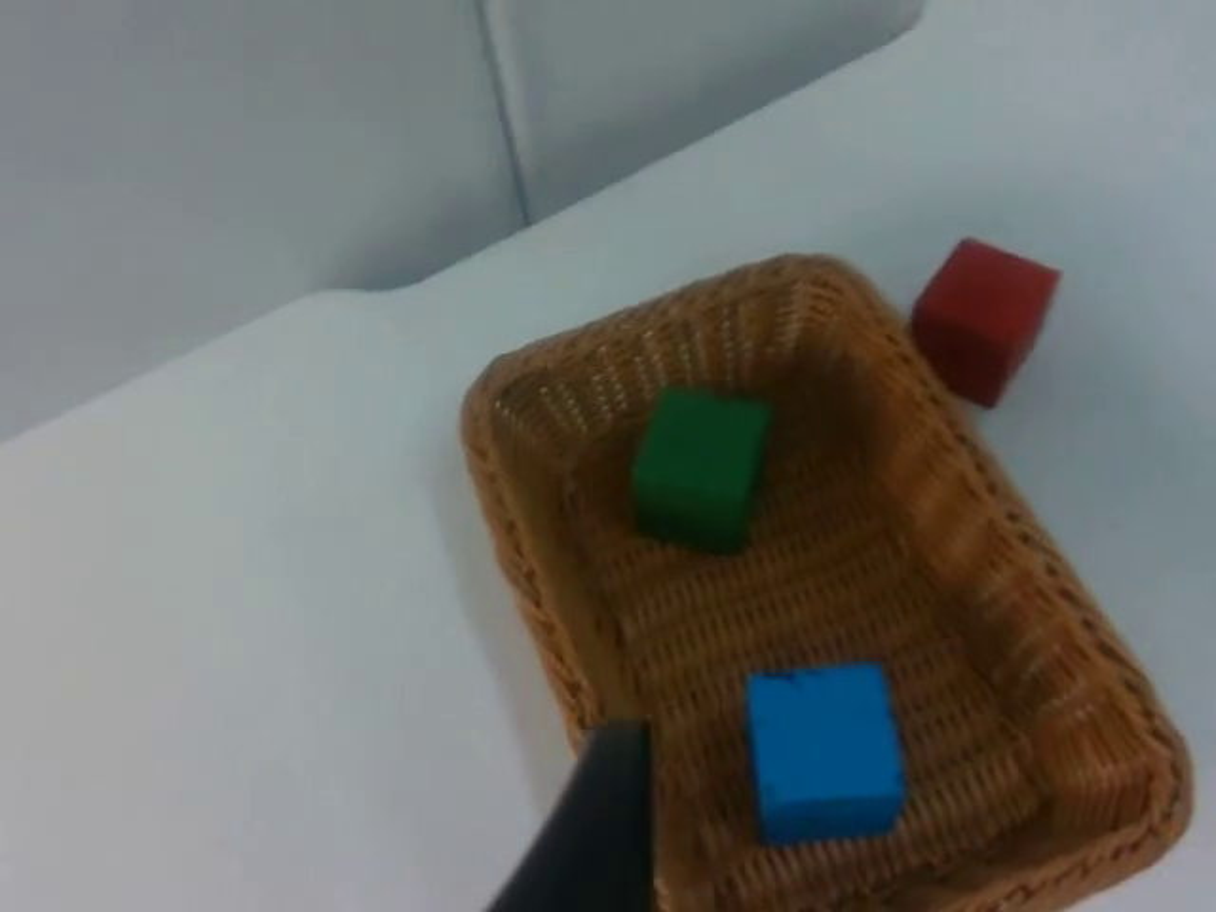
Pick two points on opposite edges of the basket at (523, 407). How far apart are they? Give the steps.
True size ≈ 19.8 cm
Opposite edges: (569, 730), (1034, 517)
Size in the image = sqrt((1034 - 569)^2 + (730 - 517)^2) = 511 px
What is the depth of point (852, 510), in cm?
52.5
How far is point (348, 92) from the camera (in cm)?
56.9
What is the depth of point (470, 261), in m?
0.648
